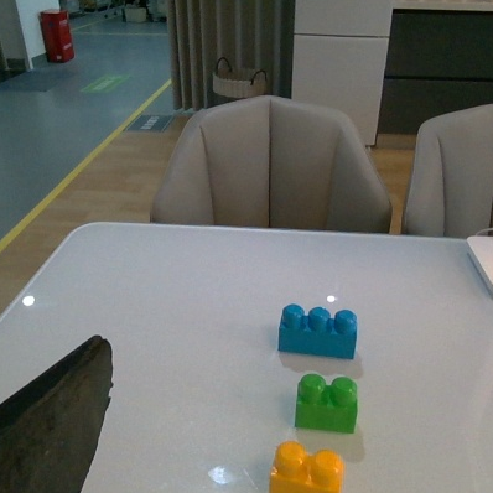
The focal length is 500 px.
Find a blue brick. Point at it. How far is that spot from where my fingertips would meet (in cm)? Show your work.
Where the fingertips would meet: at (309, 357), depth ~ 10.2 cm
Blue brick: at (312, 333), depth ~ 60.0 cm
Forward = object depth - fingertip depth = 60.0 - 10.2 = 49.8 cm
Right of the fingertips ~ 4.8 cm
Down from the fingertips ~ 7.6 cm
Total distance = sqrt(forward**2 + right**2 + down**2) = sqrt(49.8**2 + 4.8**2 + 7.6**2) = 50.6 cm
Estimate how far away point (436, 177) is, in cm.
96.9
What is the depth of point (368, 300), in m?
0.728
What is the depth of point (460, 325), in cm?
68.5
